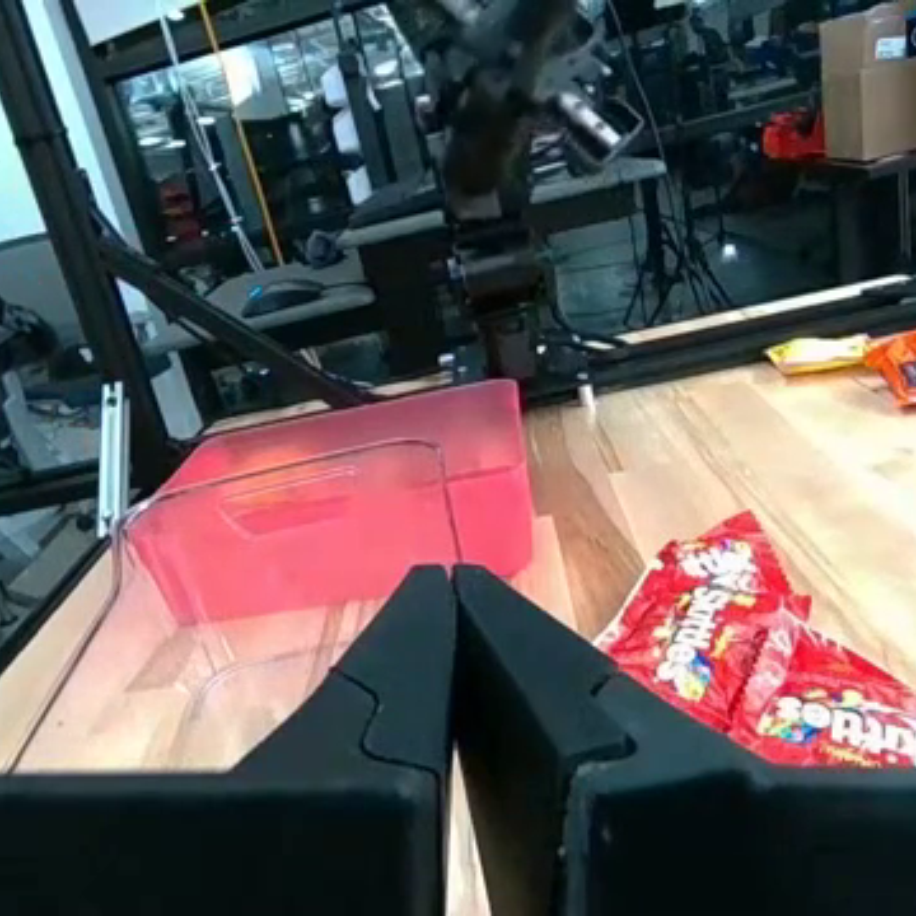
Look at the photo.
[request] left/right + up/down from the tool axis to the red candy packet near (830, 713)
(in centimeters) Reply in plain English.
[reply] 14.8 cm to the right and 13.1 cm down, then it's aligned.
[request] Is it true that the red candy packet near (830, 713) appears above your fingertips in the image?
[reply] No.
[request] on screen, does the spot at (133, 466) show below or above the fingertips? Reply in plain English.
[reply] The spot at (133, 466) appears above the fingertips in the picture.
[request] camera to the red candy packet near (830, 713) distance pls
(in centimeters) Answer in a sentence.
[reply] The red candy packet near (830, 713) sits about 29.0 cm away.
